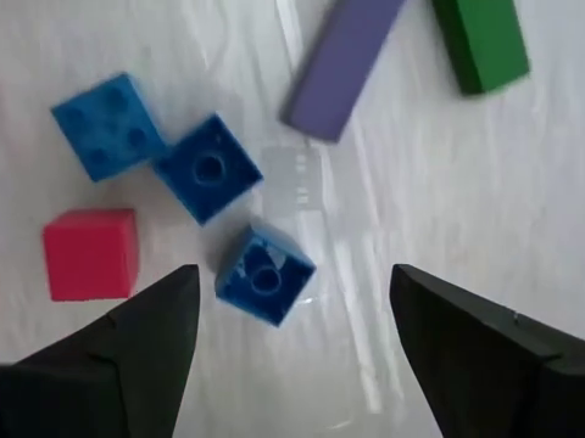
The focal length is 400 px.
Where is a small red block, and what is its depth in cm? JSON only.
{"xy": [90, 236], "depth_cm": 15.4}
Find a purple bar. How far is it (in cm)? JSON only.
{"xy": [318, 111], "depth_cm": 17.0}
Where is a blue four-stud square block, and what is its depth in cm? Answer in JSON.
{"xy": [104, 121], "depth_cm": 15.2}
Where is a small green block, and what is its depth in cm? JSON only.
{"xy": [478, 22], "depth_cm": 16.7}
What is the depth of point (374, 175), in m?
0.194
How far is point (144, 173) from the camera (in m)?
0.179
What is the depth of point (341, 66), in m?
0.167
